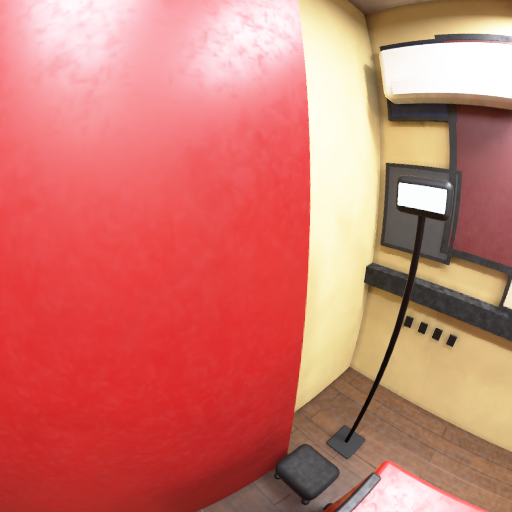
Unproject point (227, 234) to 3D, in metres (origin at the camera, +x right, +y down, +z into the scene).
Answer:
(-0.057, -0.043, 0.470)

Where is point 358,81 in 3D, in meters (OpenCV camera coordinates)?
(0.602, -1.024, 1.020)

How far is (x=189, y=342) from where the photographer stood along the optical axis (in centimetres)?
48.0

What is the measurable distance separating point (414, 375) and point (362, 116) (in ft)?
6.196

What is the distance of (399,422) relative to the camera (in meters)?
1.271

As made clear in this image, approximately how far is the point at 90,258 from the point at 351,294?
1.516m

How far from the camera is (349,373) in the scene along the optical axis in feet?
6.157

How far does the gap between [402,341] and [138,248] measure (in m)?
1.836

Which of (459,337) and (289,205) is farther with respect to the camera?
(459,337)

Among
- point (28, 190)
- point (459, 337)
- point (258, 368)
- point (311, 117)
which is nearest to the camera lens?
point (28, 190)

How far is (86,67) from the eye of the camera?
216mm

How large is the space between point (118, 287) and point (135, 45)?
43.1 cm

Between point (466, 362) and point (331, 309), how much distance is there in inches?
43.52

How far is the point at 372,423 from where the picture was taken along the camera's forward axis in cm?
133.3

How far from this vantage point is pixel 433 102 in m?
0.843

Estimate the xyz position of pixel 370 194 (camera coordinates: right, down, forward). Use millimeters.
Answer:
(725, -389, 1332)

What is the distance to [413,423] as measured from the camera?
4.002 ft

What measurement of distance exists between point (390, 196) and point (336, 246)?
0.536 metres

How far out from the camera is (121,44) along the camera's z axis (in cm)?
23.2

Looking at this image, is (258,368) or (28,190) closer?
(28,190)

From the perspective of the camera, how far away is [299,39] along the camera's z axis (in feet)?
1.395

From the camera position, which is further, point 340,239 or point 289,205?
point 340,239

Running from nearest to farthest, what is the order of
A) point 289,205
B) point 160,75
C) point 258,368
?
point 160,75 < point 289,205 < point 258,368
